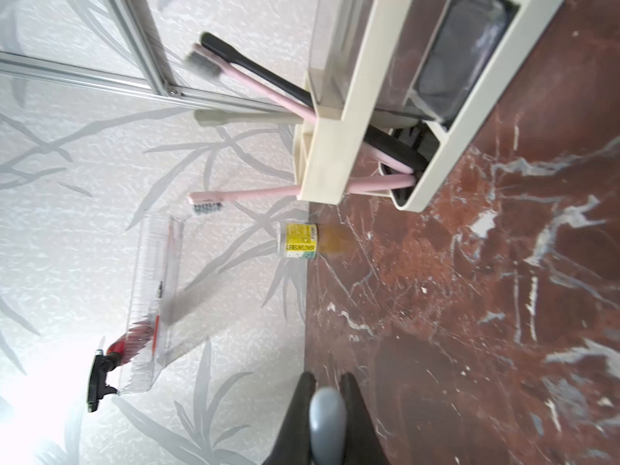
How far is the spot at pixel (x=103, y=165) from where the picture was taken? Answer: ~67.0 centimeters
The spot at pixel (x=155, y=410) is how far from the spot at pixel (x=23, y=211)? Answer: ~52.4 centimeters
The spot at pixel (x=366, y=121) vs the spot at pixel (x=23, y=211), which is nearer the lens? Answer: the spot at pixel (x=366, y=121)
